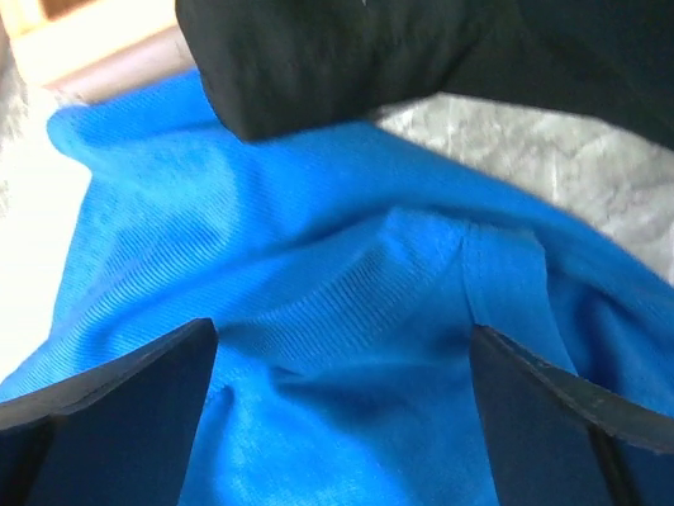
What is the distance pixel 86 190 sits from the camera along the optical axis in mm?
227

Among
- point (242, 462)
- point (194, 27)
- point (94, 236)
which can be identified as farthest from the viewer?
point (94, 236)

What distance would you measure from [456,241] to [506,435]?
0.197ft

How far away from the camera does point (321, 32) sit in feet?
0.492

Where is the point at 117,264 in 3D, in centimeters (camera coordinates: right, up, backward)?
(-8.7, -0.5, -20.0)

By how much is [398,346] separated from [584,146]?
9.5 cm

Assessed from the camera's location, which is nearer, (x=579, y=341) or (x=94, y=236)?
(x=579, y=341)

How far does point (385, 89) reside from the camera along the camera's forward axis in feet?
0.568

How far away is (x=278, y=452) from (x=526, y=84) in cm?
15.0

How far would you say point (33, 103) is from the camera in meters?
0.233

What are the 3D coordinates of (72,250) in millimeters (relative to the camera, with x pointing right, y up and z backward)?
(-120, 1, -231)

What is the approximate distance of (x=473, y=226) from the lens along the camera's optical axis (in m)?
0.152

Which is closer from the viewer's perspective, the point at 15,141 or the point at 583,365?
the point at 583,365

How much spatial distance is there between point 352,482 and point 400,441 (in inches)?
0.82

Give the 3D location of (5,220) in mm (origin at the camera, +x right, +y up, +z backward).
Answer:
(-157, 15, -242)

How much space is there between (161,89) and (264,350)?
3.92 inches

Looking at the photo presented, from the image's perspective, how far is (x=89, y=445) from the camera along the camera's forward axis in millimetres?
83

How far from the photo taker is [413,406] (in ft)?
0.527

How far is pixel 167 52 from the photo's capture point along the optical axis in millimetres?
173

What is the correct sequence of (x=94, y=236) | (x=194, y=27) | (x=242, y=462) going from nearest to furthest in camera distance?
(x=194, y=27)
(x=242, y=462)
(x=94, y=236)

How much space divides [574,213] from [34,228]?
0.235 meters

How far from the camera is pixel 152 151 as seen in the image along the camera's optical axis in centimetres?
18.1
